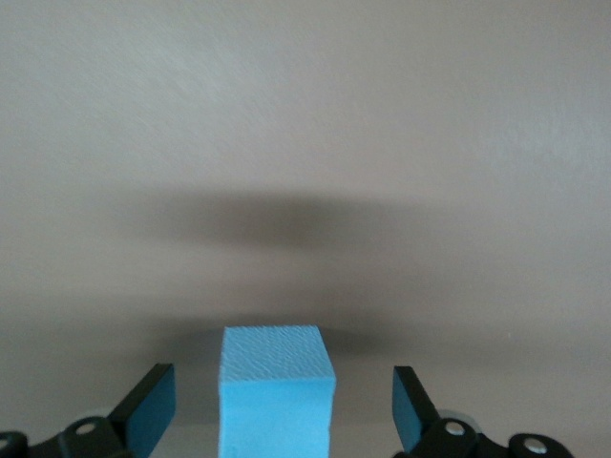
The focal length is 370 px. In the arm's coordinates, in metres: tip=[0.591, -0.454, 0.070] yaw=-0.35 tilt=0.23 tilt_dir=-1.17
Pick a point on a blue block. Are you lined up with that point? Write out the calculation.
Blue block: pixel (278, 391)
Going straight down, the gripper lands at: (273, 300)
Offset right in the picture ≈ -0.003 m
Offset up in the picture ≈ -0.022 m
Picture right, in the arm's axes = (cos(yaw), sin(yaw)) = (cos(-0.35), sin(-0.35)) = (0.939, -0.343)
Picture up, in the arm's axes = (-sin(yaw), cos(yaw)) = (0.343, 0.939)
Move = offset right · picture right + offset up · picture up = -0.003 · (0.939, -0.343) + (-0.022) · (0.343, 0.939) = (-0.010, -0.020) m
Target = tip + move = (0.591, -0.454) + (-0.010, -0.020) = (0.581, -0.474) m
Distance to move = √((-0.010)² + (-0.020)²) = 0.022 m
Lined up (within 0.02 m)? 0.022 ≥ 0.02, so no
